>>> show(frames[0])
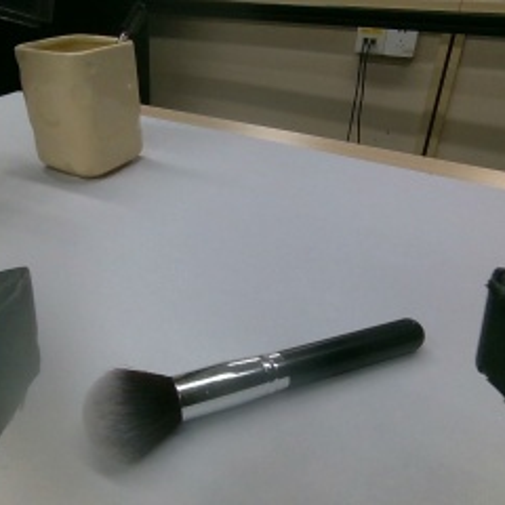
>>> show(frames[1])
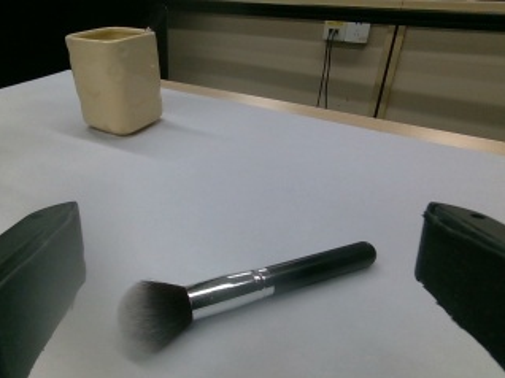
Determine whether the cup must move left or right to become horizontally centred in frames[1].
right
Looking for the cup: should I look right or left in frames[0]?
left
